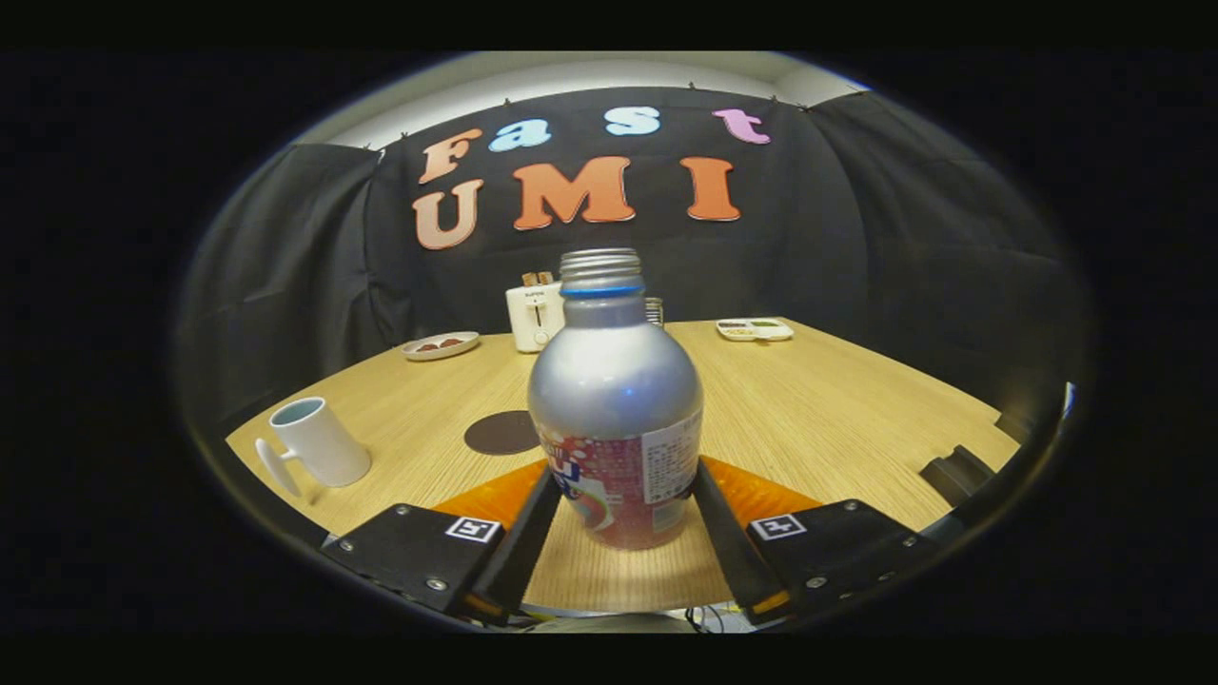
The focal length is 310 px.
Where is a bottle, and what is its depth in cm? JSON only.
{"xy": [616, 427], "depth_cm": 9.7}
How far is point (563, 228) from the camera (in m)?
0.830
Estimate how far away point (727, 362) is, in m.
0.481
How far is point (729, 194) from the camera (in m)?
0.753
